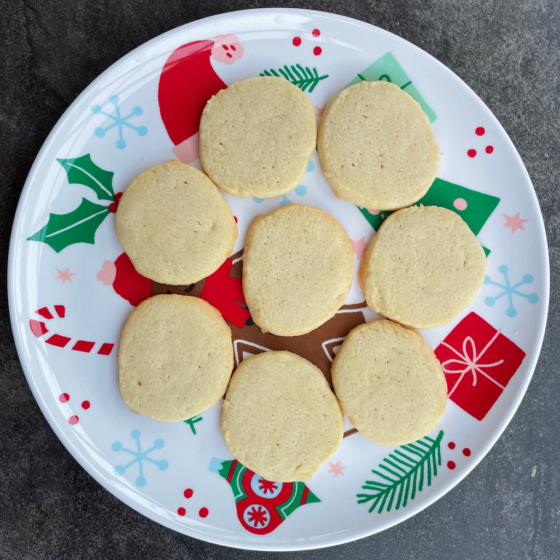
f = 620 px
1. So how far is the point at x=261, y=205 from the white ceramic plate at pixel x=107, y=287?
around 8.5 centimetres
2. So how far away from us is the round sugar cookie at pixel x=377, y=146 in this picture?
around 30.0 centimetres
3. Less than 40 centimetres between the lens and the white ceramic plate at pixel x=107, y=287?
yes
